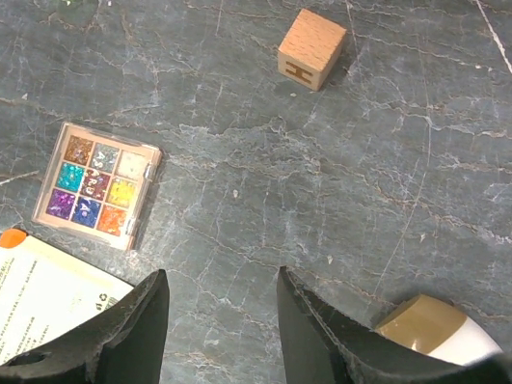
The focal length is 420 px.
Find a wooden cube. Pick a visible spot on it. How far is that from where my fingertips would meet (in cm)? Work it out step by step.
Where the fingertips would meet: at (222, 280), depth ≈ 15.0 cm
Wooden cube: at (311, 42), depth ≈ 24.2 cm
Forward = object depth - fingertip depth = 24.2 - 15.0 = 9.2 cm
Right of the fingertips ≈ 5.1 cm
Down from the fingertips ≈ -12.7 cm
Distance = sqrt(forward^2 + right^2 + down^2) = sqrt(9.2^2 + 5.1^2 + (-12.7)^2) = 16.5 cm
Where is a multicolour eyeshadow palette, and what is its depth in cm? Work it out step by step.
Pixel: (99, 178)
Edge pixels: (81, 235), (113, 135)
Span in pixels = sqrt((113 - 81)^2 + (235 - 135)^2) = 105 px
Physical span ≈ 7.0 cm
Depth = focal length * physical span / span in pixels = 420 * 7.0 / 105 = 28.0 cm
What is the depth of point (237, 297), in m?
0.27
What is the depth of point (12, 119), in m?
0.30
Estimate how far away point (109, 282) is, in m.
0.28
